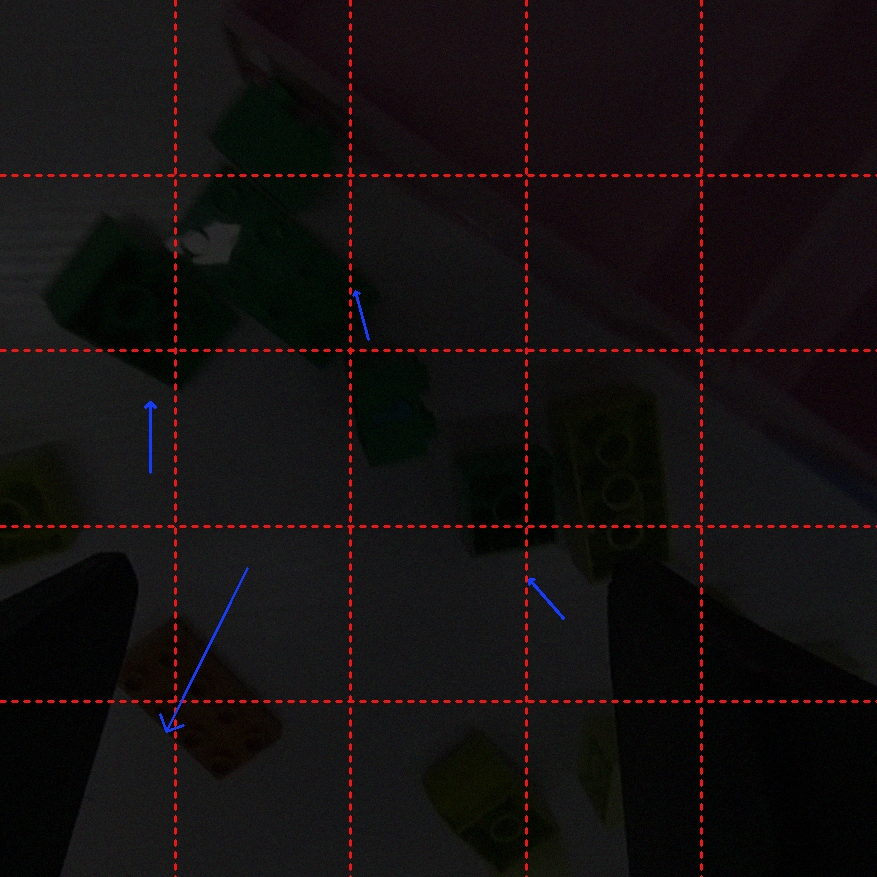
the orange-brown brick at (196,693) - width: 3.3 centimetres
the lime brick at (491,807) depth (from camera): 30.7 centimetres
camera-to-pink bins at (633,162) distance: 25.3 centimetres
